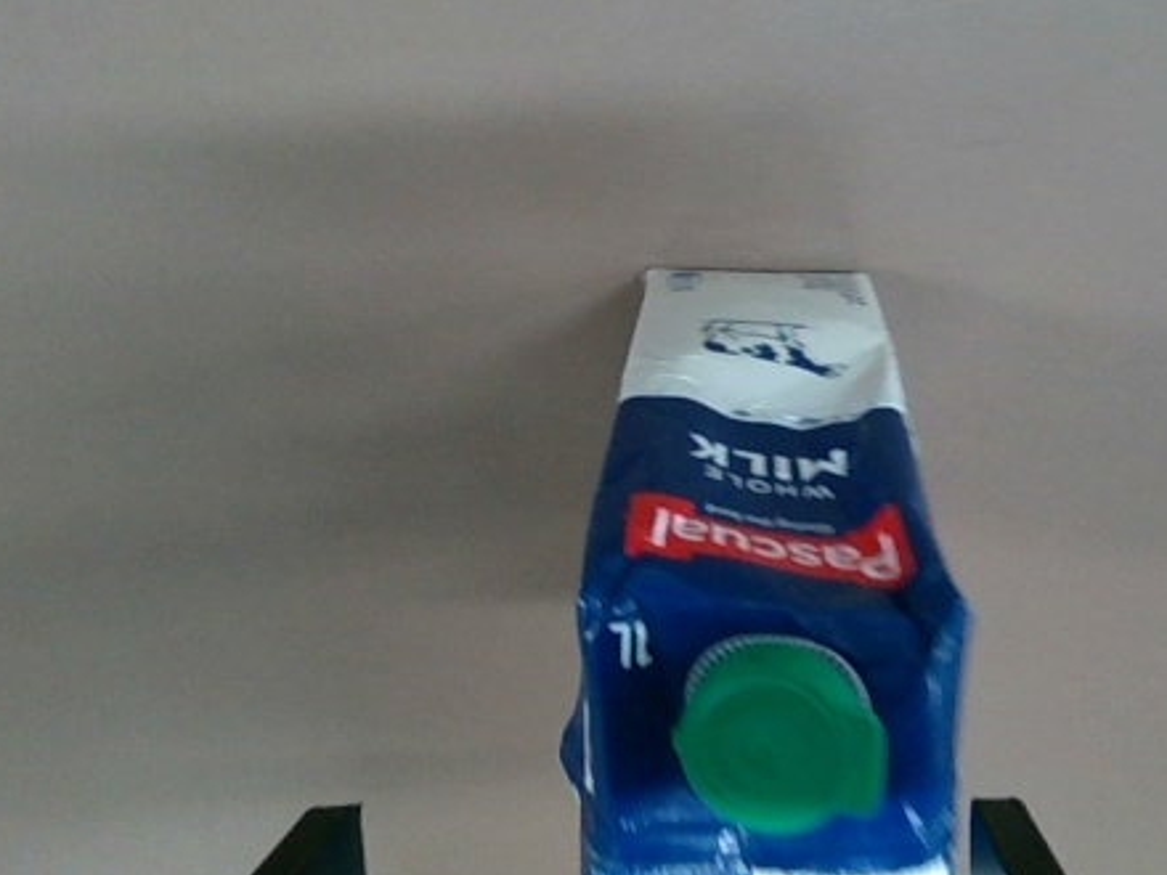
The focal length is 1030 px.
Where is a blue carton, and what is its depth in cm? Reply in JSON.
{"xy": [770, 666], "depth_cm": 17.3}
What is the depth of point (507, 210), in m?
0.338
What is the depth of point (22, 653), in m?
0.401
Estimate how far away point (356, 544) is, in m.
0.386
